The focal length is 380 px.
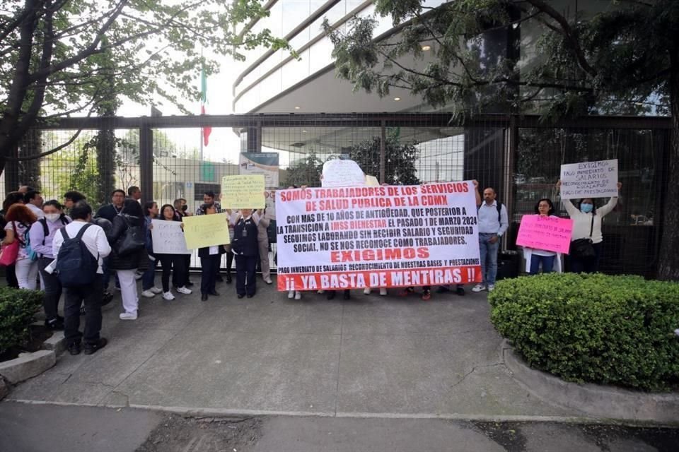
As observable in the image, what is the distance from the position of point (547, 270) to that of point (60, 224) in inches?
287

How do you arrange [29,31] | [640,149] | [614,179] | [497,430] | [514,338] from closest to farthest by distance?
[497,430]
[514,338]
[29,31]
[614,179]
[640,149]

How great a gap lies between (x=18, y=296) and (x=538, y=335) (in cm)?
563

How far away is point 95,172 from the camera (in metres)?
7.98

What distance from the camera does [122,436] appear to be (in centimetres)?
319

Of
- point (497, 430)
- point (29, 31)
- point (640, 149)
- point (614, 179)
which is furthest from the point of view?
point (640, 149)

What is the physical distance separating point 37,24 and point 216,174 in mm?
3515

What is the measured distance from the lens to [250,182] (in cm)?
635

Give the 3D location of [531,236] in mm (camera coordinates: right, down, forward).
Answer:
(3036, 173, 6043)

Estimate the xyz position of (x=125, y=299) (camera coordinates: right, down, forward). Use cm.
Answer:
(-319, 110, 570)

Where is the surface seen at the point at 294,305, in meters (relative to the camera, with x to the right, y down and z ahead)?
(-0.71, 1.27, 6.08)

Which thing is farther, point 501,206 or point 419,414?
point 501,206

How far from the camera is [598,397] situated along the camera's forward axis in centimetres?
340

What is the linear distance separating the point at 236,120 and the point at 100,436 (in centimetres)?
601

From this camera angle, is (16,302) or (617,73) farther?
(617,73)

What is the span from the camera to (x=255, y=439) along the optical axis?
3129 millimetres

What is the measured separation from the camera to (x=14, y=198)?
5555mm

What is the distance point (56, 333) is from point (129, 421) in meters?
2.29

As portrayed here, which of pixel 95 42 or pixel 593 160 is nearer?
pixel 95 42

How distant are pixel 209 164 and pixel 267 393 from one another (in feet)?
17.6

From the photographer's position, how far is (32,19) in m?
4.69

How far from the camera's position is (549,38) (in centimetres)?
646

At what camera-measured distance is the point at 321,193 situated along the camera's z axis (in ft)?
20.2
